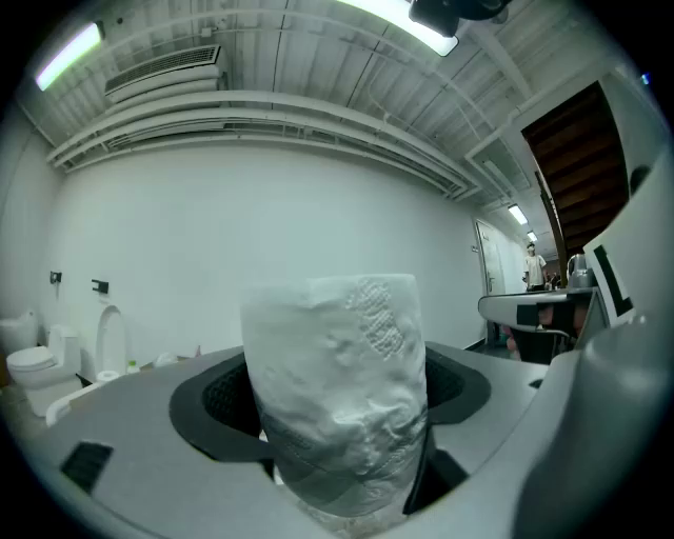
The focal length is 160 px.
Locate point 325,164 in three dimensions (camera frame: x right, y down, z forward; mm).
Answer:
(-128, -1122, 1541)

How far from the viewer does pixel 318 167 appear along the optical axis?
1.506m

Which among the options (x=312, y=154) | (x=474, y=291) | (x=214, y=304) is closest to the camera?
(x=214, y=304)

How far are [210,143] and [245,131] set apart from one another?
0.419 meters

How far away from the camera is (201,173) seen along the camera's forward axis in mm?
1097

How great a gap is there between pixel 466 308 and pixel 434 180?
2.000 meters

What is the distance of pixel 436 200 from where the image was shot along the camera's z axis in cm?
209.9

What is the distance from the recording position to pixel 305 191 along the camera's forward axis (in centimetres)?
142.3

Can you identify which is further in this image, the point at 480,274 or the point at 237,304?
the point at 480,274

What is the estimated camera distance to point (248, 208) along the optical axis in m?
1.224

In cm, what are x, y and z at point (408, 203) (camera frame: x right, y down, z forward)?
(89.7, -82.6, 185.4)

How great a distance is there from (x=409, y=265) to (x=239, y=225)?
173.8cm

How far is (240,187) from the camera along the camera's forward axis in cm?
122.0

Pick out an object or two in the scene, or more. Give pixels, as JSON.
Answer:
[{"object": "new roll", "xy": [335, 390]}]

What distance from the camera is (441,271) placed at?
190.6cm

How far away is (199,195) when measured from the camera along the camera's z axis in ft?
3.548

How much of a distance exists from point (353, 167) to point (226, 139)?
4.589 ft

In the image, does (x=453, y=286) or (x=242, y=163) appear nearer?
(x=242, y=163)
